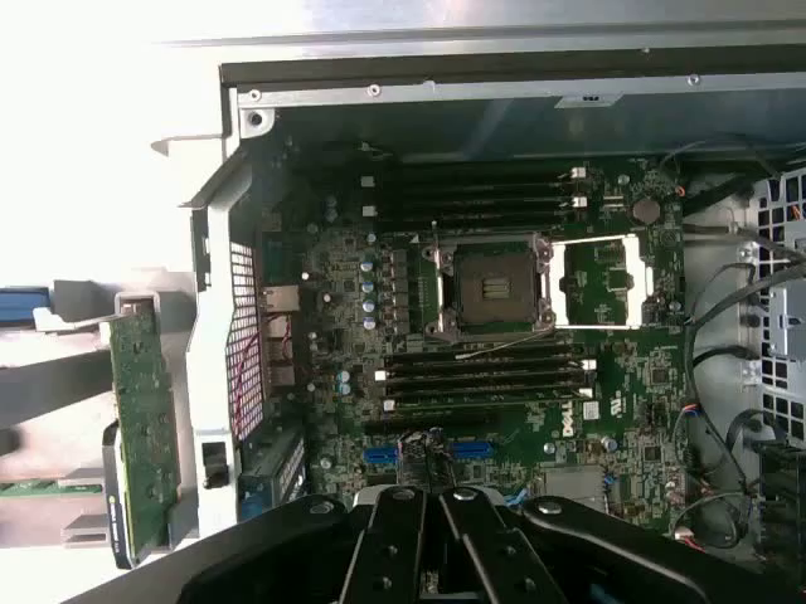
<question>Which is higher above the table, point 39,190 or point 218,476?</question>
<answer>Point 218,476</answer>
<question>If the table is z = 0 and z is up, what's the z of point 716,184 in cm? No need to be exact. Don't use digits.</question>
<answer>Zero centimetres</answer>
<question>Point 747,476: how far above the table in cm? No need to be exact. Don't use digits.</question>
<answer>Three centimetres</answer>
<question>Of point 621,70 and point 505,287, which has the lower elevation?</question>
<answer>Point 505,287</answer>
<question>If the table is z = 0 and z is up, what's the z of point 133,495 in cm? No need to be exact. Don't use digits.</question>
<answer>Seven centimetres</answer>
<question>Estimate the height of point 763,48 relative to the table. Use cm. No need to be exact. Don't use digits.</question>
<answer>Seventeen centimetres</answer>
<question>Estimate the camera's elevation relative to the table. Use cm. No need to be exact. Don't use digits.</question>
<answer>Thirty-seven centimetres</answer>
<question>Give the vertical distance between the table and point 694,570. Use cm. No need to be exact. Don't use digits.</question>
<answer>Thirty centimetres</answer>
